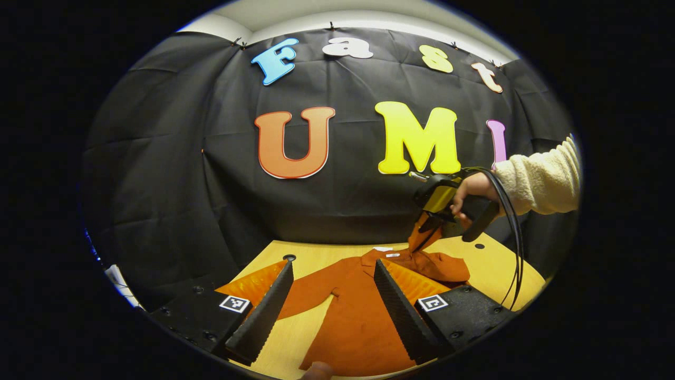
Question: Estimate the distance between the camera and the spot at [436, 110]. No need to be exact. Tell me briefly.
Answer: Approximately 46 cm.

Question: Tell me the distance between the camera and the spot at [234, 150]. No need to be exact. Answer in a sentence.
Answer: The camera is 54 cm from the spot at [234, 150].

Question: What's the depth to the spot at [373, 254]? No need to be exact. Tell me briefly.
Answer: Looks like 56 cm.

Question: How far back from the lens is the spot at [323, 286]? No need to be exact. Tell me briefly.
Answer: About 40 cm from the camera.

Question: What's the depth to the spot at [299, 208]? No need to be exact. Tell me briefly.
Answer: Looks like 58 cm.

